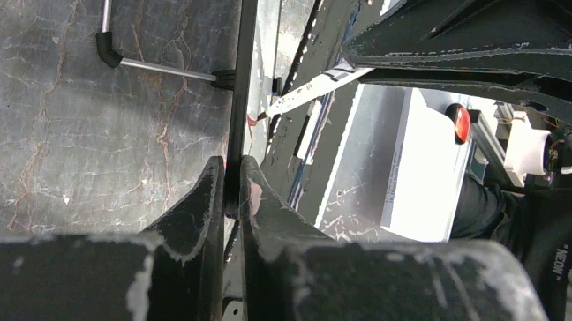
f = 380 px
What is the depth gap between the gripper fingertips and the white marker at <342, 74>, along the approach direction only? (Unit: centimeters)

5.5 cm from the fingertips.

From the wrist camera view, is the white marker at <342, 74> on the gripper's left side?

No

